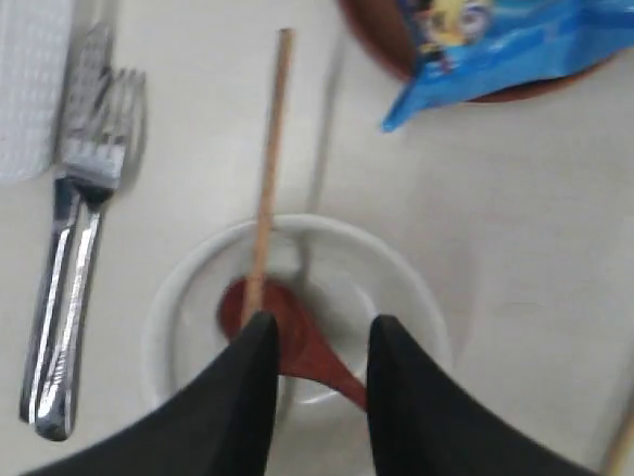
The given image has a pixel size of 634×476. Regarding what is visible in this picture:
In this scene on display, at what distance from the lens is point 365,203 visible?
0.256 m

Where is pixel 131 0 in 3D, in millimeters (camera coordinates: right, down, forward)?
(-88, -113, 252)

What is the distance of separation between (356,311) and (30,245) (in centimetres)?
17.3

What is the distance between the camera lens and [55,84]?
0.257 meters

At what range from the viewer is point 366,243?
206mm

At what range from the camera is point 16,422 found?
30.2cm

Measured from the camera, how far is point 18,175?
9.90 inches

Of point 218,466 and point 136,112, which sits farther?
point 136,112

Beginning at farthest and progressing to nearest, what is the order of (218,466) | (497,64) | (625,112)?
(625,112)
(497,64)
(218,466)

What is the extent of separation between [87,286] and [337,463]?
0.154m

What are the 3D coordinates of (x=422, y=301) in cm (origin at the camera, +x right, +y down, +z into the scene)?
(4.1, 2.5, 20.9)

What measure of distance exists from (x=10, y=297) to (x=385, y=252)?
8.27 inches

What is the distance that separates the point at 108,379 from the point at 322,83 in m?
0.192

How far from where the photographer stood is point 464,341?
10.34 inches

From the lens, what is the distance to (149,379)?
22.7cm

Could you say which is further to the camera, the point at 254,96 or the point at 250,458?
the point at 254,96

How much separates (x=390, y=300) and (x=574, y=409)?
0.341 ft

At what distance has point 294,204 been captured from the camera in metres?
0.261

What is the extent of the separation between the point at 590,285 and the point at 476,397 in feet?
0.247

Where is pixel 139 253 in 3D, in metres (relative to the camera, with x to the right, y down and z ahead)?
(-0.091, 0.008, 0.275)

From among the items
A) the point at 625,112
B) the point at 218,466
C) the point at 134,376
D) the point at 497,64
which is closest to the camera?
the point at 218,466

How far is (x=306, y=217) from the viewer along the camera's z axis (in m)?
0.207

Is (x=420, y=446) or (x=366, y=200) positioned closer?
(x=420, y=446)
